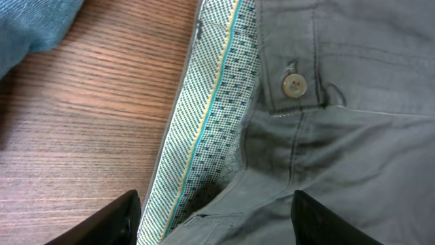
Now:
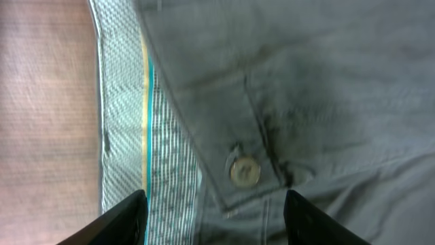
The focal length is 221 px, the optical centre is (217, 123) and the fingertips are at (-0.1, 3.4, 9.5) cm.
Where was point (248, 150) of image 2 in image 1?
[301, 68]
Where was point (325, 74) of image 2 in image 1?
[377, 20]
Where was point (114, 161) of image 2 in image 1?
[202, 47]
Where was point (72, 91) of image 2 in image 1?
out of view
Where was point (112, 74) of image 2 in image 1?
out of view
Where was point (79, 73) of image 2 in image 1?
out of view
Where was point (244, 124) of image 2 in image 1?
[304, 44]
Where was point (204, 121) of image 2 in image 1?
[276, 33]
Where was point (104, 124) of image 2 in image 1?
[200, 15]
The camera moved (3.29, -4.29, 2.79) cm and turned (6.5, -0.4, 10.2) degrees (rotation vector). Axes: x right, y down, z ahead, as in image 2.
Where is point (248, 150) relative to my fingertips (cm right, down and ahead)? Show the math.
Same point in image 1: (301, 68)
Lens distortion: small
With the camera's turn undone = (301, 68) rotated by (-6.5, 0.4, -10.2) degrees = (292, 80)
Disparity in y = 80 - 150 = -70 px
Pixels from centre = 80 - 123 = -43 px
Depth = (focal length * move down - pixels from centre * move ahead) / disparity = (221 * (-4.29) - (-43) * 2.79) / (-70) = (-948.09 - (-119.97)) / (-70) = -828.12 / (-70) = 11.8 cm
Right of the camera = (x - centre x) * depth / focal length = (248 - 217) * 11.8 / 221 = 1.7 cm
Down from the camera = (y - centre y) * depth / focal length = (150 - 123) * 11.8 / 221 = 1.4 cm
From the fingertips = (right, down, depth) - fingertips = (1.7, 1.4, 11.8) - (-0.1, 3.4, 9.5) = (1.8, -2.0, 2.3) cm
Would the fingertips close on that exact spot? no
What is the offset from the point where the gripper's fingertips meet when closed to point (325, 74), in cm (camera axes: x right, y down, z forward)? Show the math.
Same point in image 1: (377, 20)
Lens distortion: small
With the camera's turn undone = (377, 20) rotated by (-6.5, 0.4, -10.2) degrees = (353, 24)
Disparity in y = 24 - 74 = -50 px
Pixels from centre = 24 - 123 = -99 px
Depth = (focal length * move down - pixels from centre * move ahead) / disparity = (221 * (-4.29) - (-99) * 2.79) / (-50) = (-948.09 - (-276.21)) / (-50) = -671.88 / (-50) = 13.4 cm
Right of the camera = (x - centre x) * depth / focal length = (325 - 217) * 13.4 / 221 = 6.5 cm
Down from the camera = (y - centre y) * depth / focal length = (74 - 123) * 13.4 / 221 = -3.0 cm
From the fingertips = (right, down, depth) - fingertips = (6.5, -3.0, 13.4) - (-0.1, 3.4, 9.5) = (6.6, -6.4, 3.9) cm
Would the fingertips close on that exact spot? no
